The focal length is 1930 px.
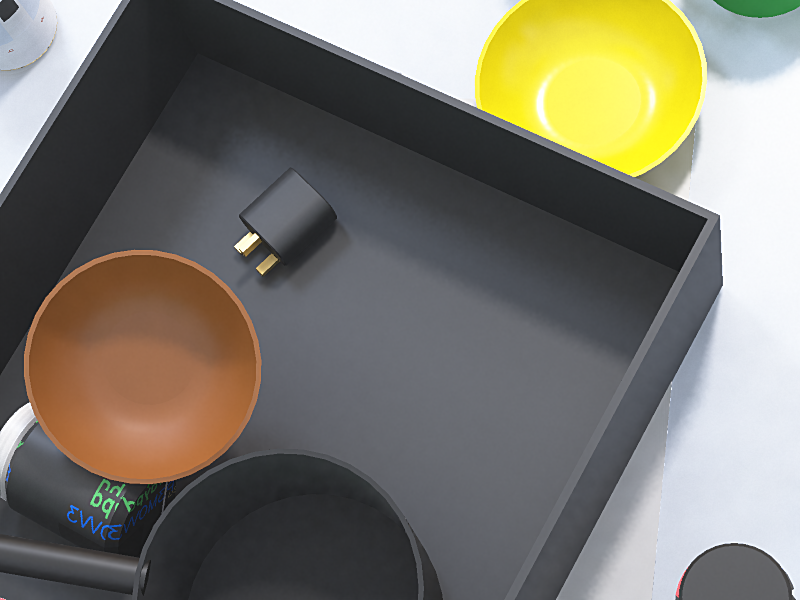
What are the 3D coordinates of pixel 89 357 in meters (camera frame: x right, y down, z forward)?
(-0.190, 0.035, 1.181)

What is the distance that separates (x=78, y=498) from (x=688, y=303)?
0.382m

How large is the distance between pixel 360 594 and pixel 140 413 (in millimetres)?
175

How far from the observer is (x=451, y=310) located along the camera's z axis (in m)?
1.235

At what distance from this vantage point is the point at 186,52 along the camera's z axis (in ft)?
4.308

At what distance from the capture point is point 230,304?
3.781ft

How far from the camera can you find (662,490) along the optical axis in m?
1.177

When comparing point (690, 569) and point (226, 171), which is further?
point (226, 171)

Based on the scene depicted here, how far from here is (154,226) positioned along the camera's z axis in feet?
4.235

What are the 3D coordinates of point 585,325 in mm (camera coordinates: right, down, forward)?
(117, 16, 1217)

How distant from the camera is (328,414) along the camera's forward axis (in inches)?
48.29

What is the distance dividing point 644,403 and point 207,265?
12.32 inches

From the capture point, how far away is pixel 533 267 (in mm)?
1235

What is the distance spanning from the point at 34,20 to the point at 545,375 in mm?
429

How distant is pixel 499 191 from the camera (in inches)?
49.47

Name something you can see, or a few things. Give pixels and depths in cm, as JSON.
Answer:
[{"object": "jar", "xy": [74, 492], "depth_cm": 116.3}, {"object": "plug", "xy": [285, 220], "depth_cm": 124.0}]

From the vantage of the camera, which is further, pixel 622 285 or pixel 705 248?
pixel 622 285
